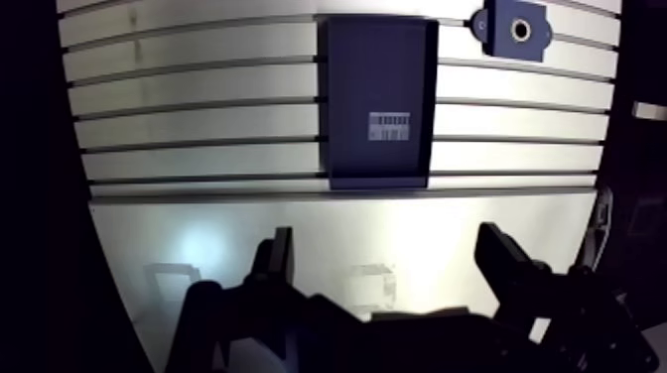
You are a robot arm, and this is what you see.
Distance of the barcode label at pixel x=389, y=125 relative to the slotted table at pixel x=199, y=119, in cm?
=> 23.9
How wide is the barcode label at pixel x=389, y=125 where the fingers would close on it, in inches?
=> 1.4
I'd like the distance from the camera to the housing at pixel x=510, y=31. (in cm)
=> 38.6
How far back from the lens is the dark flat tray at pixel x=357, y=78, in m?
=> 0.434
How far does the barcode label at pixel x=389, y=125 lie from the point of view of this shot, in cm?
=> 45.9
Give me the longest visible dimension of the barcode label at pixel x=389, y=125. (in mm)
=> 51
